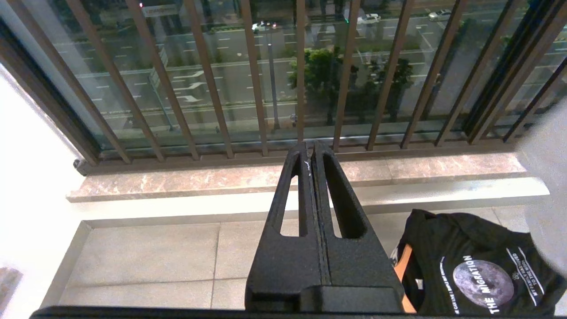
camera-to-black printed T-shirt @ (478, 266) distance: 76.7 centimetres
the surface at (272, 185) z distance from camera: 101.8 centimetres
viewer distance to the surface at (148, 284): 108.9 centimetres
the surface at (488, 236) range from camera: 77.5 centimetres
